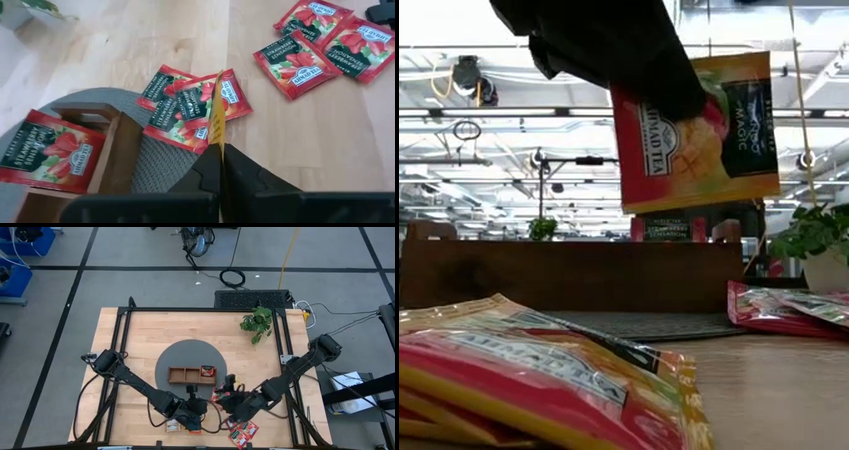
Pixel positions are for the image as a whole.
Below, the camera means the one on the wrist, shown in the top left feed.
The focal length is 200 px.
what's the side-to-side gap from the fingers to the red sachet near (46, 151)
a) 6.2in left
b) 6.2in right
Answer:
a) 6.2in left
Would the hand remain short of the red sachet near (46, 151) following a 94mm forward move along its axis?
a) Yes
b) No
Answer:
b) No
